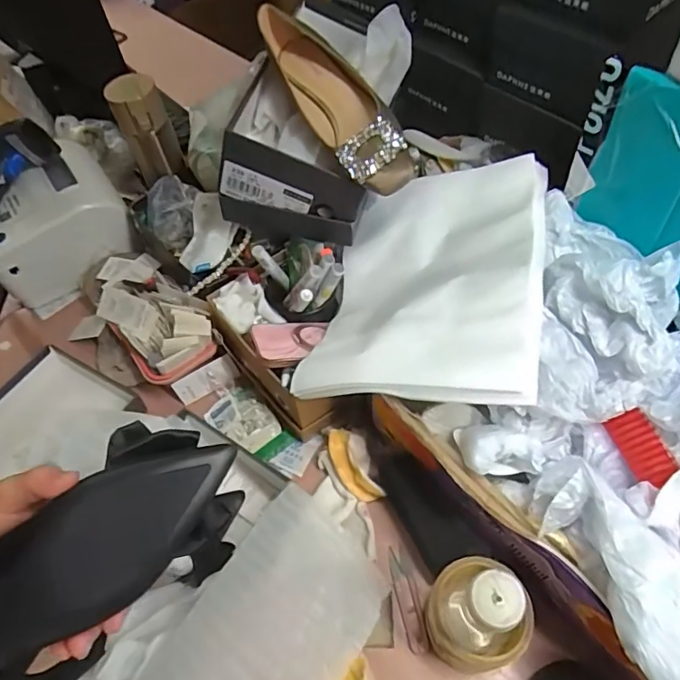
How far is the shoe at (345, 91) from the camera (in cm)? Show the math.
Opposite edges: (258, 9), (403, 186)
True span across the line of sight: about 24.3 cm
Span in pixels = sqrt((403 - 258)^2 + (186 - 9)^2) = 229 px
Focal length: about 530 px
Distance = focal length * true span / span in pixels = 530 * 24.3 / 229 = 56.2 cm
